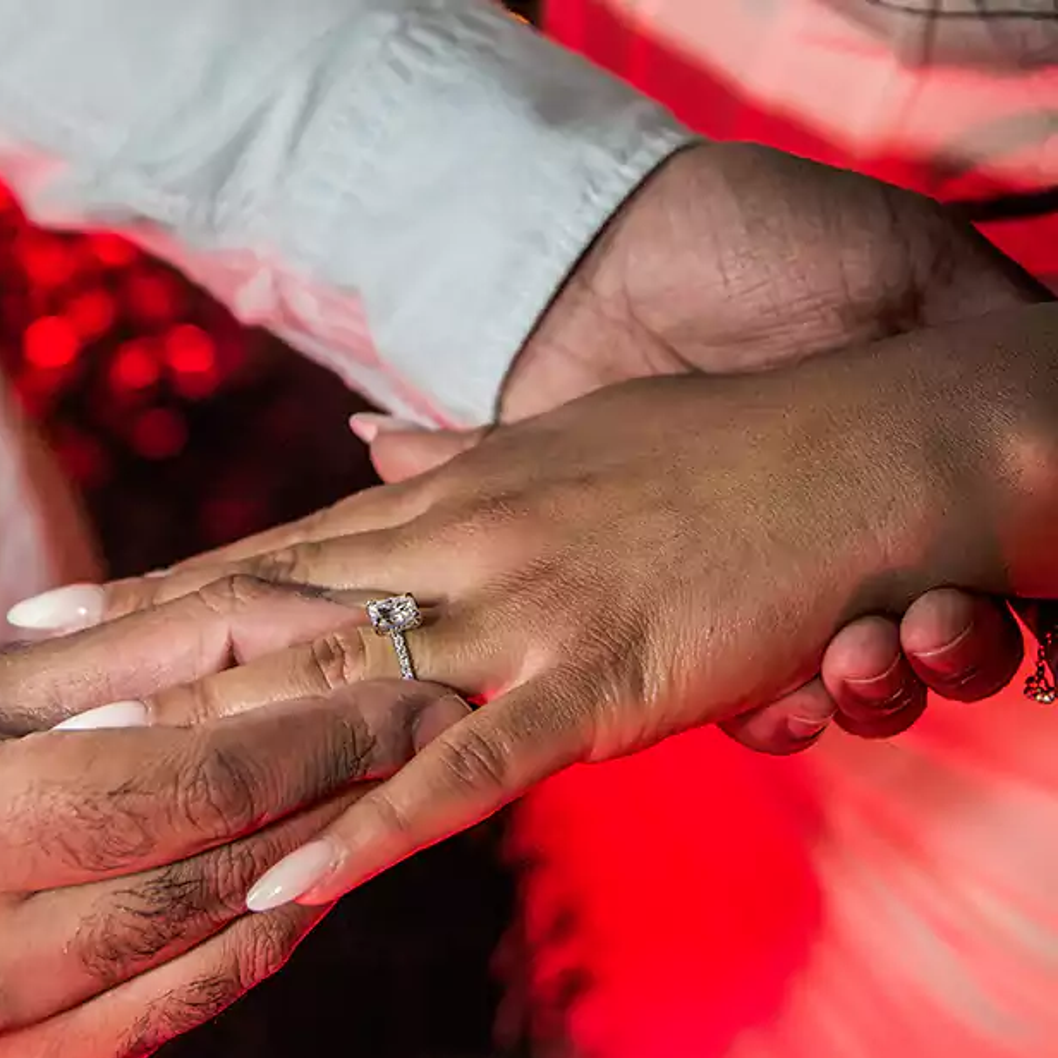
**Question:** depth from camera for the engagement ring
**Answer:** Depth: 445mm.

